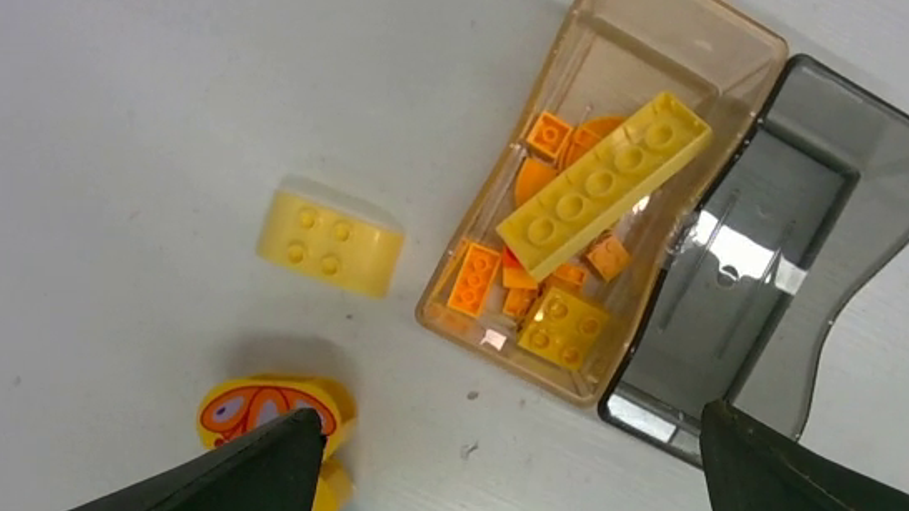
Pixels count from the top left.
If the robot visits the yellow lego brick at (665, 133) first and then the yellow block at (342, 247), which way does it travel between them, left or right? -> left
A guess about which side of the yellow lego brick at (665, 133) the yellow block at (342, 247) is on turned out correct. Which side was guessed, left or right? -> left
